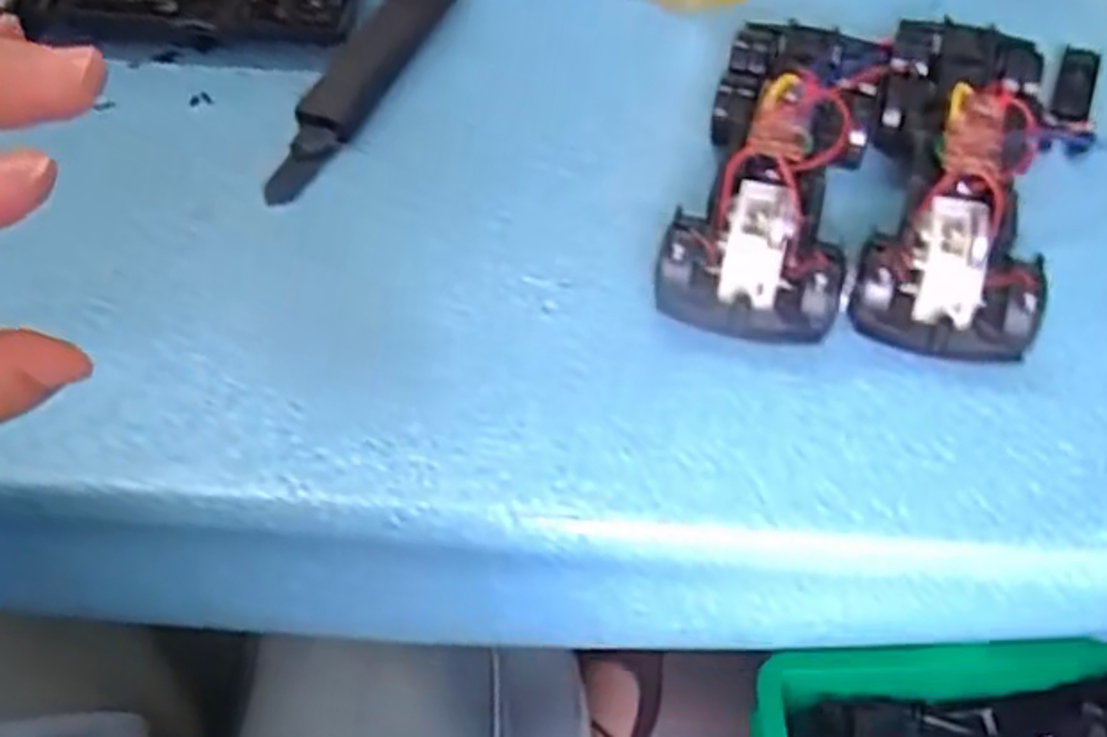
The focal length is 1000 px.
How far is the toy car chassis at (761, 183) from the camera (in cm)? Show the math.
Edge pixels: (799, 24), (735, 338)
Actual span ≈ 13.9 cm
Span in pixels = √((799 - 735)² + (338 - 24)²) = 320 px
Depth = focal length · actual span / span in pixels = 1000 · 13.9 / 320 = 43.4 cm
